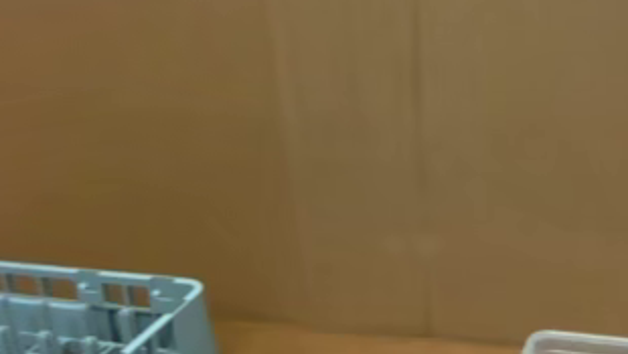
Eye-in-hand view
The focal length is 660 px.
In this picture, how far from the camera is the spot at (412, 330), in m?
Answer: 0.724
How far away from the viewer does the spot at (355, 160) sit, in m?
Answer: 0.680
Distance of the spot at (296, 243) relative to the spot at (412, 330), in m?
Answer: 0.161
